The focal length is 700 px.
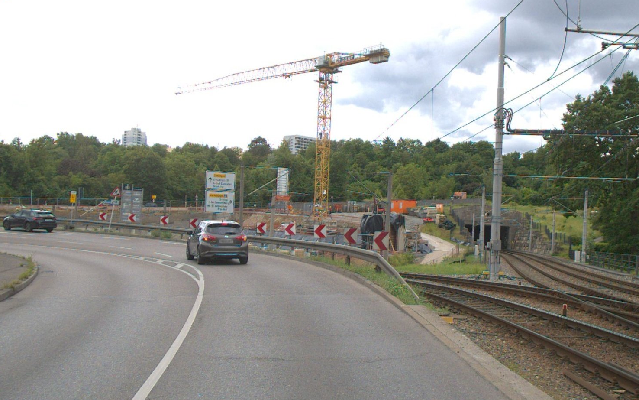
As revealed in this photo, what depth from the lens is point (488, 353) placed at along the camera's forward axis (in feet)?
29.5

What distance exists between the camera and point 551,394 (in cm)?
722

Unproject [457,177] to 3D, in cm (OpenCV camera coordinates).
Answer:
(650, -98, 3263)

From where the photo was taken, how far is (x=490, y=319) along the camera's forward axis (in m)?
14.0

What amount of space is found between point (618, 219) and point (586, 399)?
71.3 meters

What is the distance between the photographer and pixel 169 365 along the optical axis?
803 cm

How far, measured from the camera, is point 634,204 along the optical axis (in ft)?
223

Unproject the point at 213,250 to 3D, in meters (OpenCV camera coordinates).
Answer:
(-3.65, 1.66, 24.18)

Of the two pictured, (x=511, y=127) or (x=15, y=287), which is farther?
(x=511, y=127)

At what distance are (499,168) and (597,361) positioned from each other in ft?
78.5

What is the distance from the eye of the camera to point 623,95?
7360 centimetres

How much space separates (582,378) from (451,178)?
25.1m

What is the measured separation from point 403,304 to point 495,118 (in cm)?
2129

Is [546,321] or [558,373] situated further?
[546,321]

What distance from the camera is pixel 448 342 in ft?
32.1

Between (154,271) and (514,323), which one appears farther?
(154,271)

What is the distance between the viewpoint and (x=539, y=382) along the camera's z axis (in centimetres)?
785

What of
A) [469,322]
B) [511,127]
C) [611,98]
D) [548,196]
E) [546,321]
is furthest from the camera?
[548,196]

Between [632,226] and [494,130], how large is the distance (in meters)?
48.9

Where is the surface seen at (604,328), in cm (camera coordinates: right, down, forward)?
(573, 245, 1375)

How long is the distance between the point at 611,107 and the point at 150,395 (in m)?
77.4

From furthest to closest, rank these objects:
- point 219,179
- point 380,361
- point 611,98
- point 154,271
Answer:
point 611,98
point 219,179
point 154,271
point 380,361

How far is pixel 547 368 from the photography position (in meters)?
8.92
